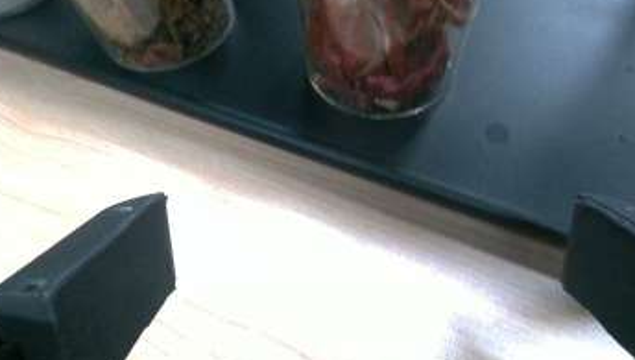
- point <100, 63> distance from lens: 18.8 centimetres
- depth order the red-filled jar at <390, 28> vs point <119, 0> - farther: point <119, 0>
- point <353, 96> → the red-filled jar at <390, 28> length: 3.4 centimetres
- point <554, 168> to point <514, 24> straight line: 7.9 centimetres
- point <370, 50> distance from lens: 13.6 centimetres
